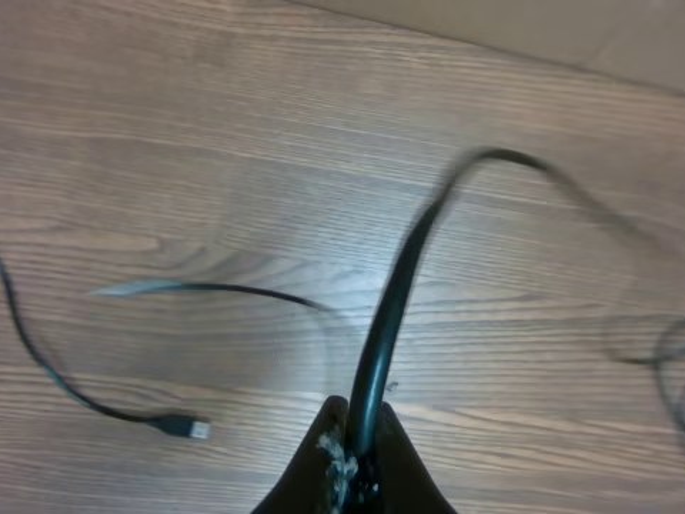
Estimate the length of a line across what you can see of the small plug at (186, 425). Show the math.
Physical size ~ 5.1 cm
Edge pixels: (150, 421), (210, 429)
Size in pixels = sqrt((210 - 150)**2 + (429 - 421)**2) = 61 px
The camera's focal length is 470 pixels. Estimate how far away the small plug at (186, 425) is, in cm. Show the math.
Depth = focal length * physical size / size in pixels = 470 * 5.1 / 61 = 39.3 cm
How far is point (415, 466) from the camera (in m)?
0.065
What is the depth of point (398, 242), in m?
0.453
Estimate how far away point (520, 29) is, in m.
0.459
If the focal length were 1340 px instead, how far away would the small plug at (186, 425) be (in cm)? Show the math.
Depth = focal length * physical size / size in pixels = 1340 * 5.1 / 61 = 112.0 cm
